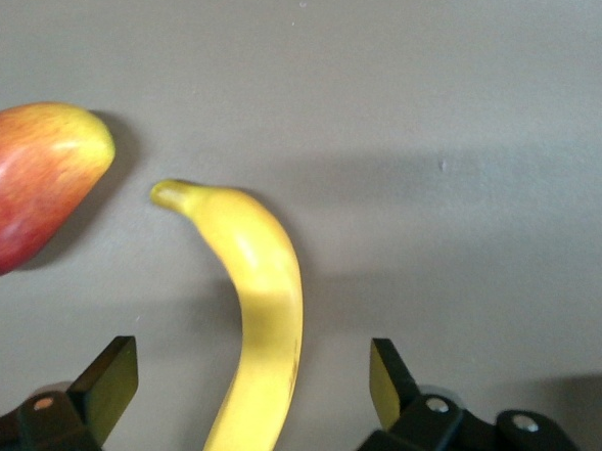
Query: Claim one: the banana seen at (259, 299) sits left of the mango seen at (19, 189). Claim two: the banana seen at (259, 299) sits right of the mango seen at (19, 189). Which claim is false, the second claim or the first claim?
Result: the first claim
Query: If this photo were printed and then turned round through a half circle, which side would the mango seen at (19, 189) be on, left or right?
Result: right
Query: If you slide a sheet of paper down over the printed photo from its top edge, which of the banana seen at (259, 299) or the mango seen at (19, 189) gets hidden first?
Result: the mango
